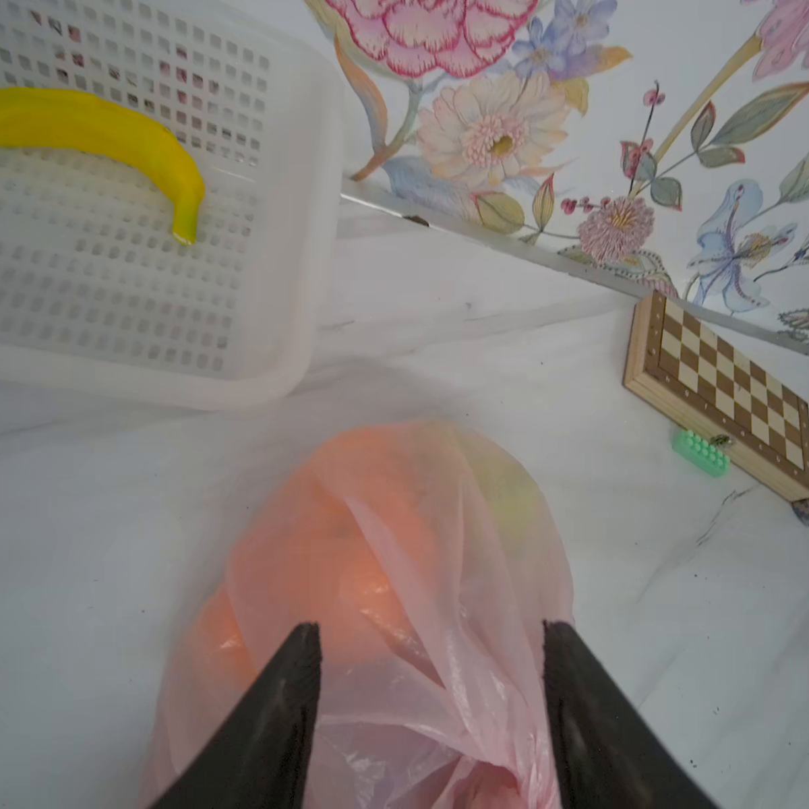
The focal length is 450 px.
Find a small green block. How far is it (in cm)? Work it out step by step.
Pixel: (700, 453)
Endpoints: (673, 436), (728, 470)
Span in pixels = sqrt((728 - 673)^2 + (470 - 436)^2) = 65 px
Physical span: about 6.5 cm
Depth = focal length * physical span / span in pixels = 450 * 6.5 / 65 = 45.0 cm
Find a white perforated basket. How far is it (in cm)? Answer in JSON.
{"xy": [37, 295], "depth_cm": 27.6}
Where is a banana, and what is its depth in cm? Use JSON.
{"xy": [74, 133], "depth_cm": 30.3}
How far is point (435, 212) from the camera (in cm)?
48.0
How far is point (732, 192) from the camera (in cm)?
49.0
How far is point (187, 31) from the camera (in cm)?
30.6
